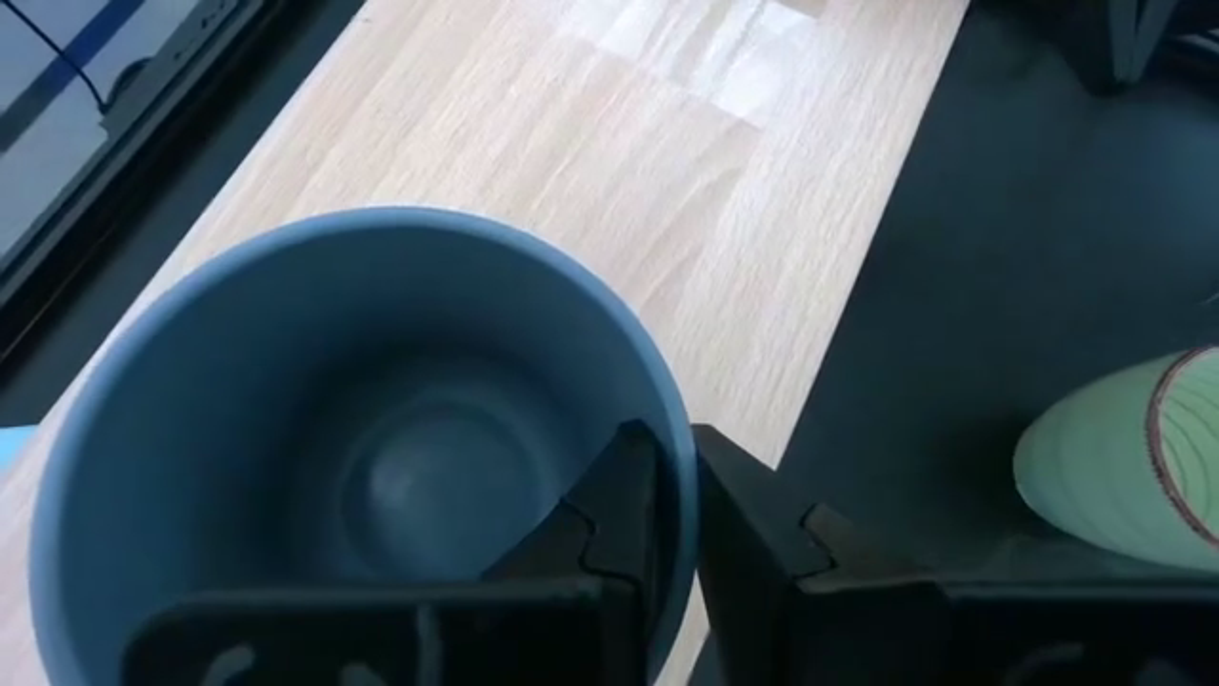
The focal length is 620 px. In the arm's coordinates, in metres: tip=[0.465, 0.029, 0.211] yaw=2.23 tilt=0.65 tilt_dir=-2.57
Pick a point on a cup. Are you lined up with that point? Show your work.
Cup: pixel (349, 408)
Where the gripper would land, going straight down: (634, 486)
Gap right in the image ≈ -0.069 m
Gap up in the image ≈ 0.014 m
Image right, in the arm's axes = (cos(yaw), sin(yaw)) = (cos(2.23), sin(2.23)) = (-0.612, 0.790)
Image up, in the arm's axes = (-sin(yaw), cos(yaw)) = (-0.790, -0.612)
Move = gap right · image right + gap up · image up = -0.069 · (-0.612, 0.790) + 0.014 · (-0.790, -0.612) = (0.031, -0.063) m
Target = tip + move = (0.465, 0.029) + (0.031, -0.063) = (0.496, -0.034) m
Distance to move = √(0.031² + (-0.063)²) = 0.070 m
Lined up (within 0.02 m)? 0.070 ≥ 0.02, so no
